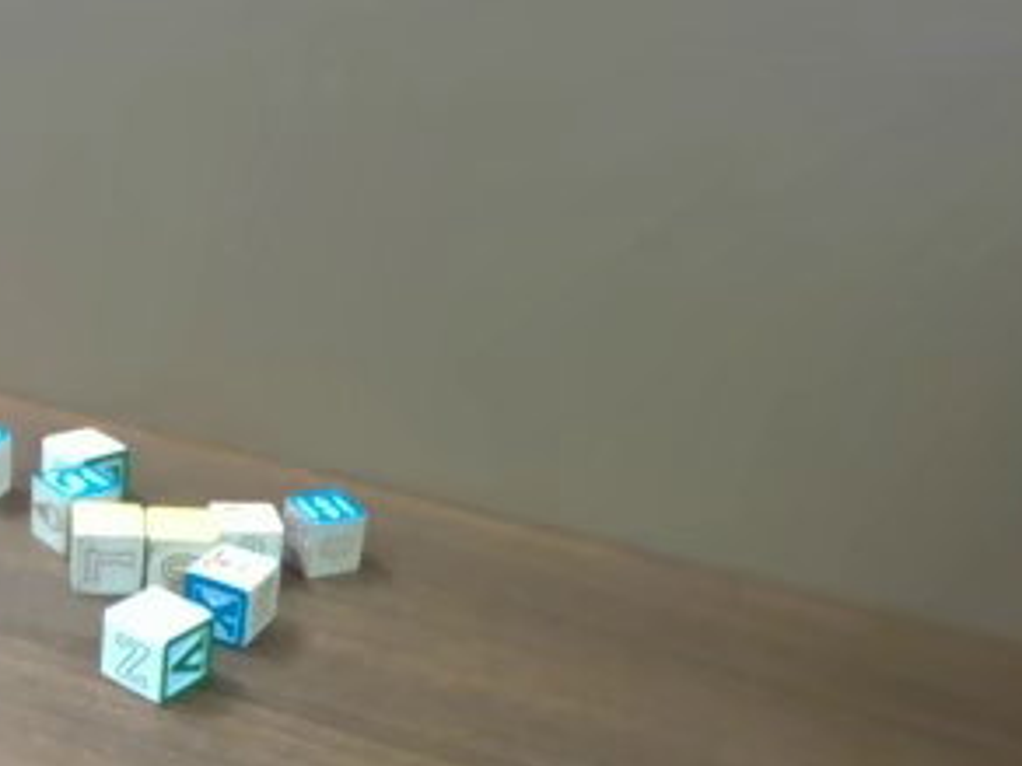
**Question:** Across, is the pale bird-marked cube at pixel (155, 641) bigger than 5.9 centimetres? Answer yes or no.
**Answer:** No

